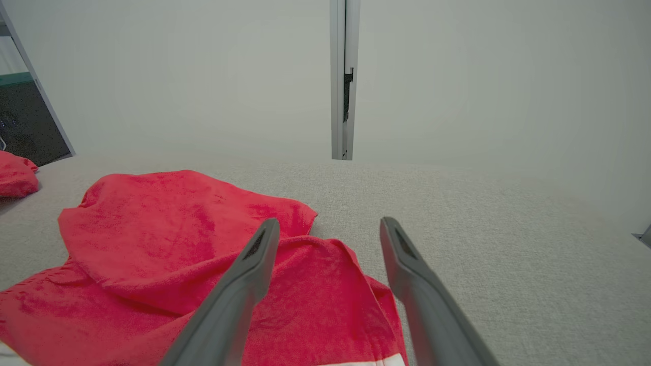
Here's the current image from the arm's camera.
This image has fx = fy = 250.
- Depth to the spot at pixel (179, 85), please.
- ~606mm
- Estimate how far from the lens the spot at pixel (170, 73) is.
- ~595mm
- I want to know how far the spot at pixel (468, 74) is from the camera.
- ~515mm
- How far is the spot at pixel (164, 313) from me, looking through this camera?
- ~182mm
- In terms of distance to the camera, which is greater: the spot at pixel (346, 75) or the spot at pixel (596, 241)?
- the spot at pixel (346, 75)
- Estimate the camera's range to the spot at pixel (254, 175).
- ~382mm
